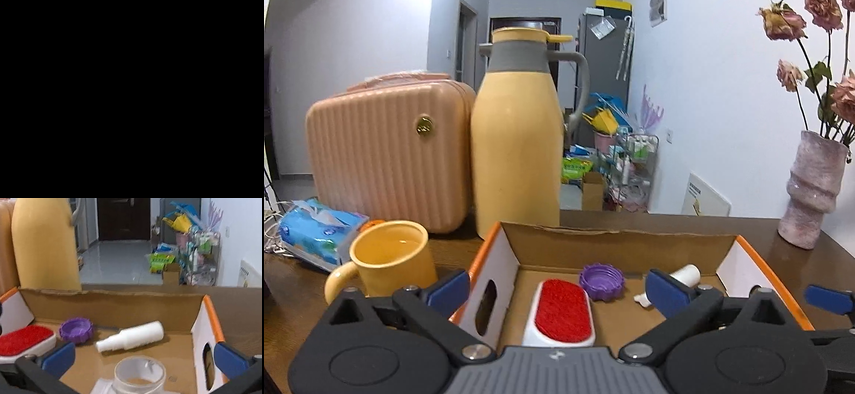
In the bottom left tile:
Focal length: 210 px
> How wide must the gripper open to fit around the small white bottle located at column 133, row 336?
A) 0.7 centimetres
B) 0.3 centimetres
C) 3.0 centimetres
D) 1.4 centimetres
C
> Now determine: the small white bottle located at column 133, row 336 or the lint brush located at column 20, row 339, which is farther from the camera?
A) the lint brush
B) the small white bottle
B
> How far off is the purple ribbed cap located at column 76, row 329 from whoever took this picture?
A) 31.2 centimetres
B) 17.3 centimetres
C) 56.3 centimetres
A
> How long is the small white bottle located at column 133, row 336 please?
A) 4.7 centimetres
B) 9.9 centimetres
B
